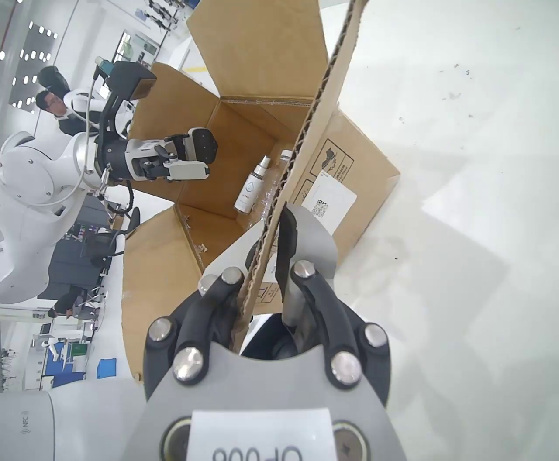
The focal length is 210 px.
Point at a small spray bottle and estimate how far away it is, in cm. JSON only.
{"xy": [249, 192], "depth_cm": 44.5}
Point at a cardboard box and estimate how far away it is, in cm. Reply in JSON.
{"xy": [264, 56], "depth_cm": 20.6}
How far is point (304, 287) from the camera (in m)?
0.079
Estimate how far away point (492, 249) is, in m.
0.191
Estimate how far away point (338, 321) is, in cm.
6.8
